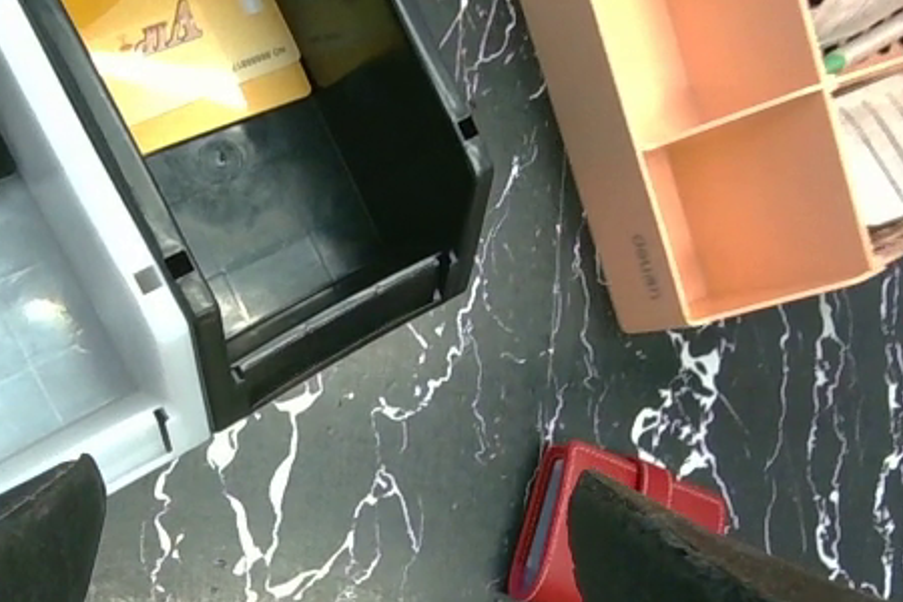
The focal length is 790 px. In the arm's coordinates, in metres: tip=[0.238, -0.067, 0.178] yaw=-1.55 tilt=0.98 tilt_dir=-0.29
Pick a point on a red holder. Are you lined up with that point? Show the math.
Red holder: pixel (544, 582)
Where the gripper would land if lowered straight down: (179, 448)
Gap right in the picture ~ 0.164 m
Gap up in the picture ~ -0.060 m
Picture right, in the arm's axes = (cos(yaw), sin(yaw)) = (cos(-1.55), sin(-1.55)) = (0.021, -1.000)
Picture up, in the arm's axes = (-sin(yaw), cos(yaw)) = (1.000, 0.021)
Move = gap right * picture right + gap up * picture up = 0.164 * (0.021, -1.000) + (-0.060) * (1.000, 0.021) = (-0.057, -0.165) m
New position = tip + move = (0.238, -0.067) + (-0.057, -0.165) = (0.181, -0.232) m
Distance to move = sqrt((-0.057)**2 + (-0.165)**2) = 0.175 m
Lined up (within 0.02 m)? 0.175 >= 0.02, so no
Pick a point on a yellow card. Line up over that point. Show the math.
Yellow card: pixel (187, 37)
Where the gripper would land if lowered straight down: (179, 448)
Gap right in the picture ~ 0.005 m
Gap up in the picture ~ 0.156 m
Picture right, in the arm's axes = (cos(yaw), sin(yaw)) = (cos(-1.55), sin(-1.55)) = (0.021, -1.000)
Picture up, in the arm's axes = (-sin(yaw), cos(yaw)) = (1.000, 0.021)
Move = gap right * picture right + gap up * picture up = 0.005 * (0.021, -1.000) + 0.156 * (1.000, 0.021) = (0.156, -0.002) m
New position = tip + move = (0.238, -0.067) + (0.156, -0.002) = (0.394, -0.069) m
Distance to move = sqrt(0.156**2 + (-0.002)**2) = 0.156 m
Lined up to begin with (within 0.02 m)? 0.156 >= 0.02, so no
